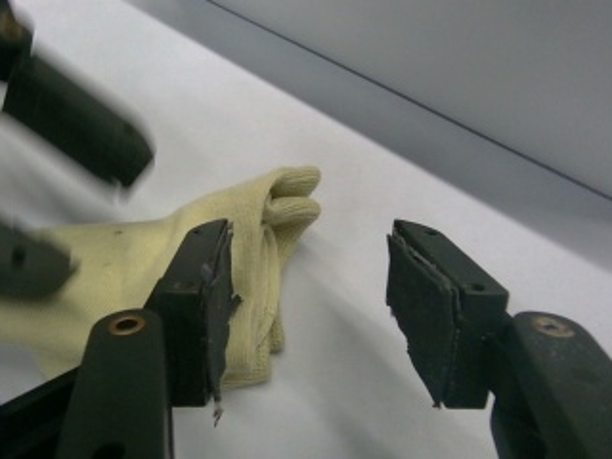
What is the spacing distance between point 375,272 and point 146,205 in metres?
0.089

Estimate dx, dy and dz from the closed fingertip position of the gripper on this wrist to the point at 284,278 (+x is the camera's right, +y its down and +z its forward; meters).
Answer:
(-0.008, 0.008, 0.025)

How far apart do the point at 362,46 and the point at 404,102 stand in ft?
0.096

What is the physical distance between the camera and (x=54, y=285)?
0.267ft

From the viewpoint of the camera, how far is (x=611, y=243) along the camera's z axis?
0.144m

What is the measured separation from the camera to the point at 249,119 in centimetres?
17.9

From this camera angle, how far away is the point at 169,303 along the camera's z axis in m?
0.064

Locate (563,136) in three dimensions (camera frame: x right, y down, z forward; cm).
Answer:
(8.6, -3.1, 14.5)

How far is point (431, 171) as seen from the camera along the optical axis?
16.1cm

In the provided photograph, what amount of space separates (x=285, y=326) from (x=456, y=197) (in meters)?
0.078

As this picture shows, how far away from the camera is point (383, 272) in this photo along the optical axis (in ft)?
0.455

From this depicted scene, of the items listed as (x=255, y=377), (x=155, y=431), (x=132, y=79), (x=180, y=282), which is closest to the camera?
(x=155, y=431)

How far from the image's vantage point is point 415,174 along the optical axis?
0.527 feet

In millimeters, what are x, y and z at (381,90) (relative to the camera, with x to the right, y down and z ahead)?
(33, -61, 186)

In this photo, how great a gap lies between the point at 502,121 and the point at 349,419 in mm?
117

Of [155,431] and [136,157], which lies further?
[136,157]

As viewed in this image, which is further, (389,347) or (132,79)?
(132,79)

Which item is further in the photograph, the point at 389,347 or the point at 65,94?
the point at 389,347

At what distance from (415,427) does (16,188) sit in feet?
0.556

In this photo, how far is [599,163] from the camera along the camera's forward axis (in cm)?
14.4

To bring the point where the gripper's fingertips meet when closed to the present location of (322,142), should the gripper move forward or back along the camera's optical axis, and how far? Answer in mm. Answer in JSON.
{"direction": "forward", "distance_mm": 58}

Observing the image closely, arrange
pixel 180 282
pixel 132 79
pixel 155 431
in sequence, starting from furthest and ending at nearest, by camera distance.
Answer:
pixel 132 79
pixel 180 282
pixel 155 431

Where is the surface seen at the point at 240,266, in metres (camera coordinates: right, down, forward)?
(-0.015, 0.009, 0.094)

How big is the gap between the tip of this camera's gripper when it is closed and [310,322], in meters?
0.026

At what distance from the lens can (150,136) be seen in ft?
0.570

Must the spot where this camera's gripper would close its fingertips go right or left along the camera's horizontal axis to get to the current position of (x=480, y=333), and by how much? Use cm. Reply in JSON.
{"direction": "right", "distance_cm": 2.9}
